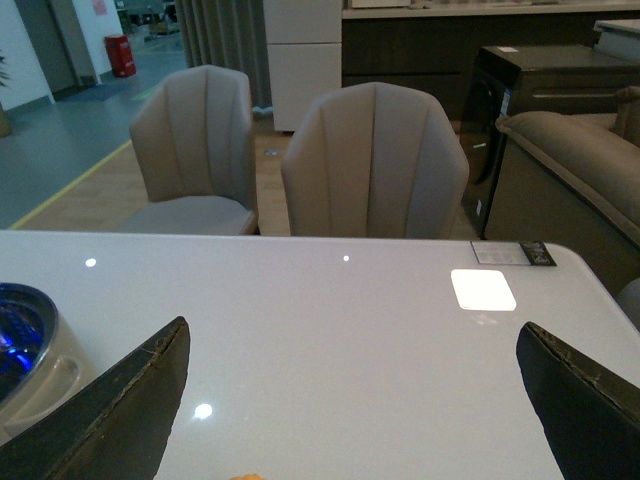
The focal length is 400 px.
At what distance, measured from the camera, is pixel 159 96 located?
1228 mm

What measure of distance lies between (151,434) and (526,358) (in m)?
0.087

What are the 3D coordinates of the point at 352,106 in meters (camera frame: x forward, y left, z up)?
(0.979, -0.079, 0.341)

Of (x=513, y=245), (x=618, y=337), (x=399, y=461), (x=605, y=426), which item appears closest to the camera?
(x=605, y=426)

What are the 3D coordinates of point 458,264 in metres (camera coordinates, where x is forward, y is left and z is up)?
(0.760, -0.264, -0.038)

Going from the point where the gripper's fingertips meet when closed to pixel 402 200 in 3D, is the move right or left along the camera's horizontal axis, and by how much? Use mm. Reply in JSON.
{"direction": "right", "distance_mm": 200}

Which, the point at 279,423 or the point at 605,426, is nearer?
the point at 605,426

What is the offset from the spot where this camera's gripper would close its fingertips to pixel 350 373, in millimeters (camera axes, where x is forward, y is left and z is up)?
(440, -33, -153)

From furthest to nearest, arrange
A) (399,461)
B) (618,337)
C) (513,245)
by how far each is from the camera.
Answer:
(513,245), (618,337), (399,461)

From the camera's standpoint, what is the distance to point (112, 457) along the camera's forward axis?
70 millimetres

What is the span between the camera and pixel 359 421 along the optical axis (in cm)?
48.0

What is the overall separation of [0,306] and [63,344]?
0.122 metres

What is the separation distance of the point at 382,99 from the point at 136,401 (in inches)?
39.53

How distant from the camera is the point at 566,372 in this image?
0.082 metres

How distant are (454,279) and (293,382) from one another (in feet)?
1.162

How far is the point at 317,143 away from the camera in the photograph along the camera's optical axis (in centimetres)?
97.3

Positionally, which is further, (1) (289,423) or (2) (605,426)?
(1) (289,423)

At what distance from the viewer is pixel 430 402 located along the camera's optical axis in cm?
50.0

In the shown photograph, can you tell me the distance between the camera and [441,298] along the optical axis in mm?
669

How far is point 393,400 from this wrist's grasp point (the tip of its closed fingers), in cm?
44.8

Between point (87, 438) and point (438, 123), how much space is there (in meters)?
1.001

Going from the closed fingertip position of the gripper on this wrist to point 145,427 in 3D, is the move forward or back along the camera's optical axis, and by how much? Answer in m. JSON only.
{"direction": "back", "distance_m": 0.021}

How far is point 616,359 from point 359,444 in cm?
39.2

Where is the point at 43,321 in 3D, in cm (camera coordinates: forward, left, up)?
(42.3, 29.7, -8.2)

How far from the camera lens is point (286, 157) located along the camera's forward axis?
952 millimetres

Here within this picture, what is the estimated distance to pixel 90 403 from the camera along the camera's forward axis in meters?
0.069

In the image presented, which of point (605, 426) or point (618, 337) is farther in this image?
point (618, 337)
